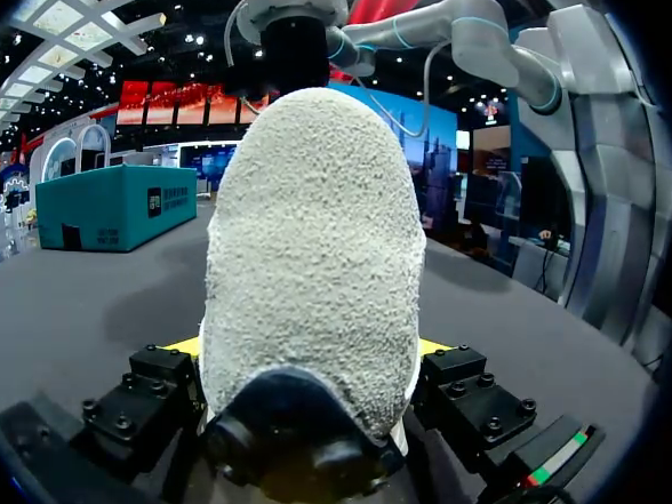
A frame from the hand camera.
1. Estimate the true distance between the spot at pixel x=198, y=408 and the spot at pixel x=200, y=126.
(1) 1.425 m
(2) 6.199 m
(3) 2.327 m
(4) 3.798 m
(2) 6.199 m
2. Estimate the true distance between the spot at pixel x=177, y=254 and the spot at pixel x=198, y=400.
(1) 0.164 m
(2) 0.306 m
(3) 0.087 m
(2) 0.306 m
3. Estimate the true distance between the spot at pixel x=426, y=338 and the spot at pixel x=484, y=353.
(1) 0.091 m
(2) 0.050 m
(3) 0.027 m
(2) 0.050 m
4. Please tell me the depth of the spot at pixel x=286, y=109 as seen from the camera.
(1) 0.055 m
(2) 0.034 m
(1) 0.055 m
